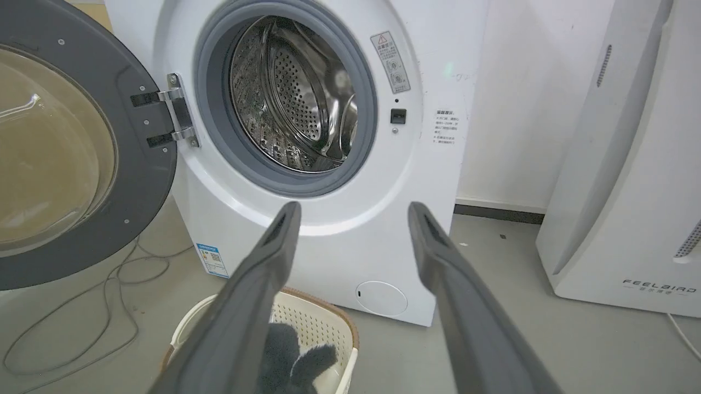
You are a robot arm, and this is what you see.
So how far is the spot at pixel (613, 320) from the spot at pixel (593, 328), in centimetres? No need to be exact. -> 6cm
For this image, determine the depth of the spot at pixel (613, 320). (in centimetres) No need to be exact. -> 60cm
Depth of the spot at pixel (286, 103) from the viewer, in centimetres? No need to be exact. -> 84cm
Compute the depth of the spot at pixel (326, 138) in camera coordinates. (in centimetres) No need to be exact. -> 87cm
